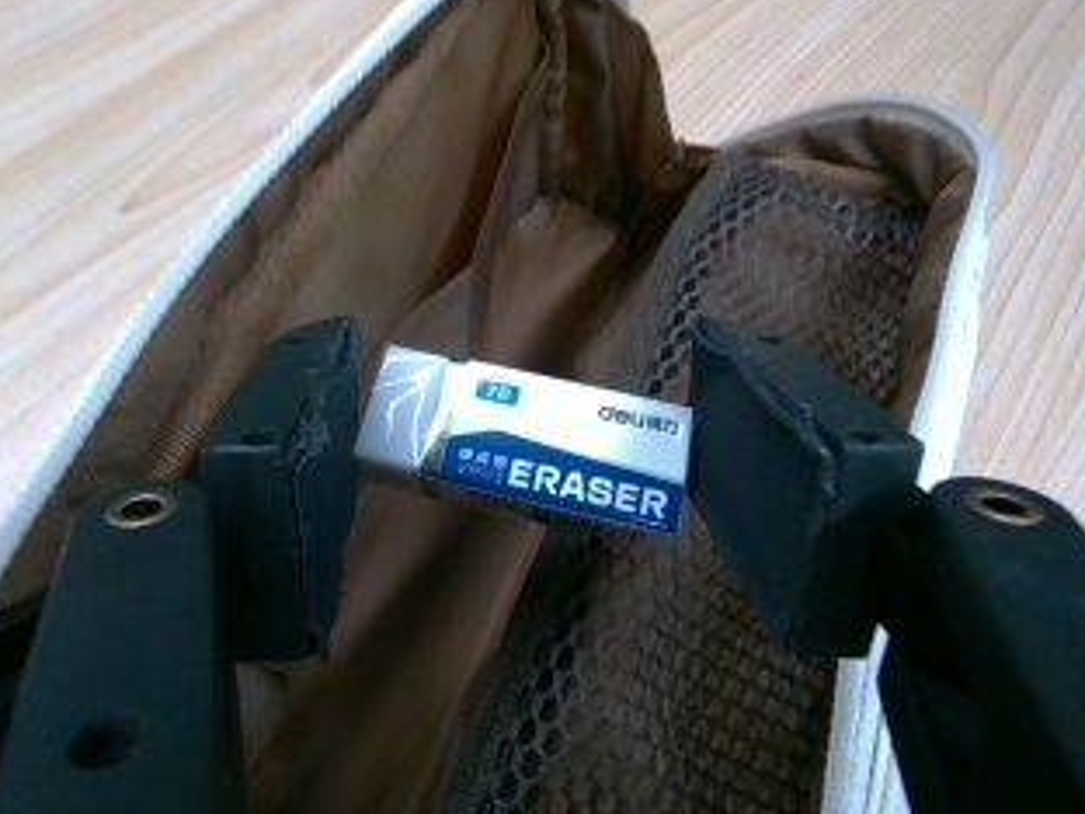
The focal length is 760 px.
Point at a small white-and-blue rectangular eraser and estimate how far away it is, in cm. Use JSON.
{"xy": [551, 450], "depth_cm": 9.5}
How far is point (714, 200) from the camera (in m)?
0.164
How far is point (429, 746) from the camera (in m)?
0.166
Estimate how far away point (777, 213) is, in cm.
15.9
